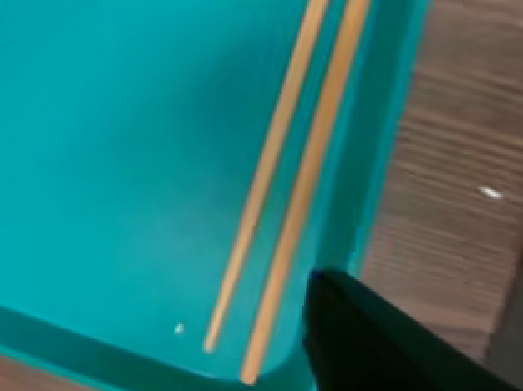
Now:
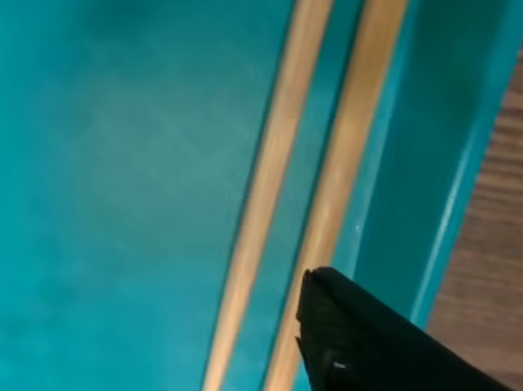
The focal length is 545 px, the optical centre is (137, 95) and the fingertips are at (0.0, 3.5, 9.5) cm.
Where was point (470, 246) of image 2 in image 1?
[402, 215]
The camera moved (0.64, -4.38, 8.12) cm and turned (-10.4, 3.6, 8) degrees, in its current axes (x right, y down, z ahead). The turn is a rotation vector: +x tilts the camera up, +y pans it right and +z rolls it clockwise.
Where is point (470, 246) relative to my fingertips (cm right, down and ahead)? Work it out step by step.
Match in image 1: (402, 215)
Lens distortion: small
Corrected for the turn = (402, 215) rotated by (10.4, -3.6, -8) degrees = (364, 79)
Shift in y = 79 - 246 = -167 px
Pixels from centre = 79 - 95 = -16 px
Depth = (focal length * move down - pixels from centre * move ahead) / shift = (545 * (-4.38) - (-16) * 8.12) / (-167) = (-2387.1 - (-129.92)) / (-167) = -2257.18 / (-167) = 13.5 cm
Right of the camera: about 8.4 cm
Down from the camera: about 3.8 cm
Offset = (right, down, depth) - fingertips = (8.4, 3.8, 13.5) - (0.0, 3.5, 9.5) = (8.4, 0.3, 4.0) cm
Is that point where the fingertips would close? no
